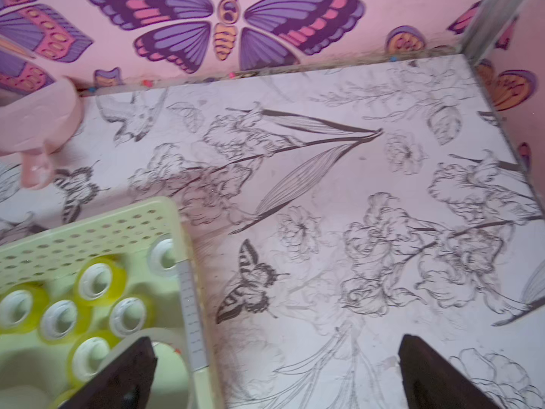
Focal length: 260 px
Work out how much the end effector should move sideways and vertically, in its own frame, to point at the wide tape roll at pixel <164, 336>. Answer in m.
0.104 m to the left and 0.115 m down
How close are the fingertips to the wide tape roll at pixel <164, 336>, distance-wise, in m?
approx. 0.183 m
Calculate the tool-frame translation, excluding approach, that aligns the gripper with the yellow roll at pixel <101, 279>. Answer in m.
0.209 m to the left and 0.118 m down
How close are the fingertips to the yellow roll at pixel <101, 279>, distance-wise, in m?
approx. 0.294 m
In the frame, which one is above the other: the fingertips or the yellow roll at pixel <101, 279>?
the yellow roll at pixel <101, 279>
